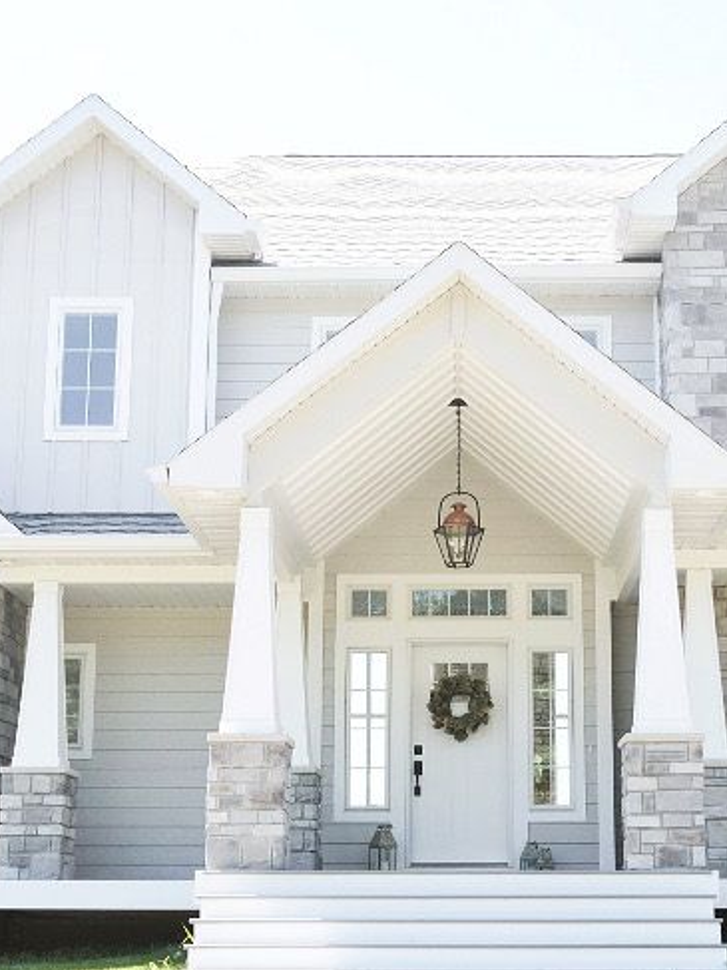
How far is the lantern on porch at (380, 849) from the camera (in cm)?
1236.7
